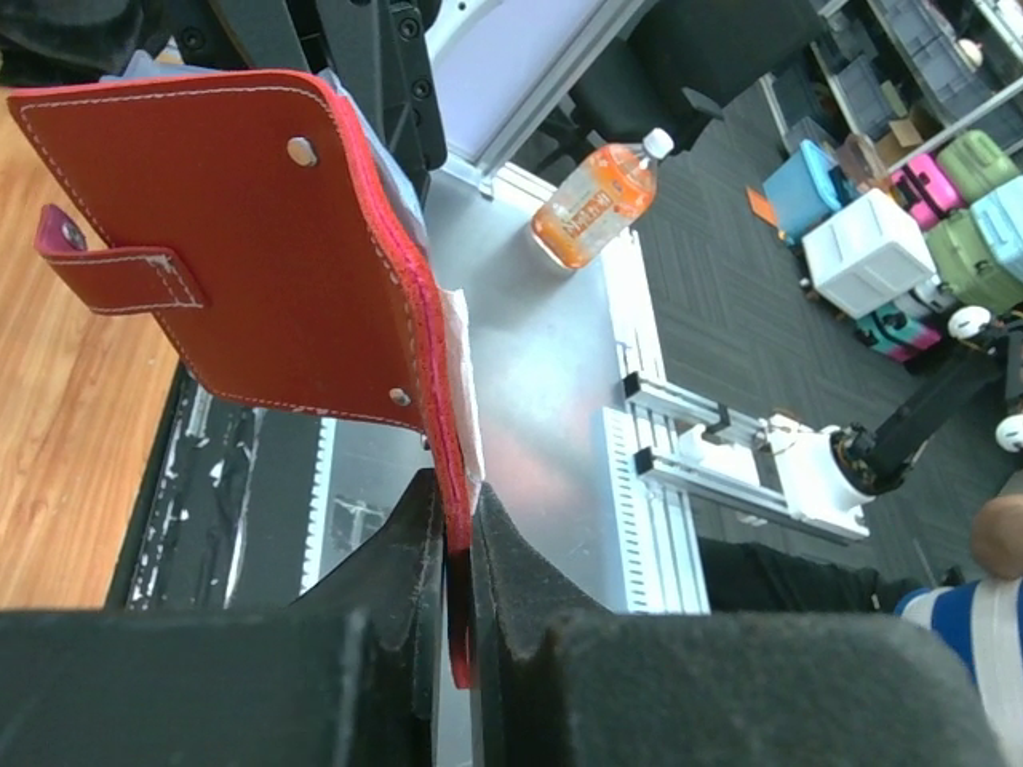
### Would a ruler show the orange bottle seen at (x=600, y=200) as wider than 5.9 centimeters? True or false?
true

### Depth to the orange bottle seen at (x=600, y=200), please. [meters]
0.834 meters

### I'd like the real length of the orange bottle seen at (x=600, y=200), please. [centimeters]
20.2 centimeters

